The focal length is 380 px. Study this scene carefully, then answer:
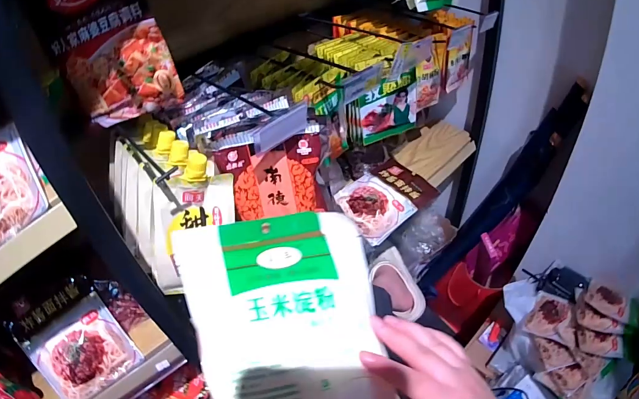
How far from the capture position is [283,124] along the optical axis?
0.440 meters

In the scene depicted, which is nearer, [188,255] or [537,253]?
[188,255]

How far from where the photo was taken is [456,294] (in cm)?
110.1

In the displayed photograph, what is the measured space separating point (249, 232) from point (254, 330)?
83 millimetres

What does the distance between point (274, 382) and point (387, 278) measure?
752 millimetres

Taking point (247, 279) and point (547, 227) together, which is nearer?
point (247, 279)

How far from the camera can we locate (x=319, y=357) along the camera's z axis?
244 mm

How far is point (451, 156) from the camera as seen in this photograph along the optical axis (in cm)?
96.0

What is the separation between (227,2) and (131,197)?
1.356 feet

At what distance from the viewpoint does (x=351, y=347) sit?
257 millimetres

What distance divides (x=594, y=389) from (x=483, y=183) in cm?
78.0

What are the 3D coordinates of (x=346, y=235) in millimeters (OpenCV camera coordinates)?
(23, 30, 313)

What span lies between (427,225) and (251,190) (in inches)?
36.52

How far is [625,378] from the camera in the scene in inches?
23.98

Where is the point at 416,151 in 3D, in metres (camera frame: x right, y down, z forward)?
(0.252, -0.125, 0.951)

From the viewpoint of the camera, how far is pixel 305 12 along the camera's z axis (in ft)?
2.360

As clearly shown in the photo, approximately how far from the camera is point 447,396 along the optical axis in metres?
0.231

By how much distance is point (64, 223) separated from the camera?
0.930ft

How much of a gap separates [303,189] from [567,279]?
763mm

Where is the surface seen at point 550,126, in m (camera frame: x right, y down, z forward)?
(0.564, -0.179, 0.781)
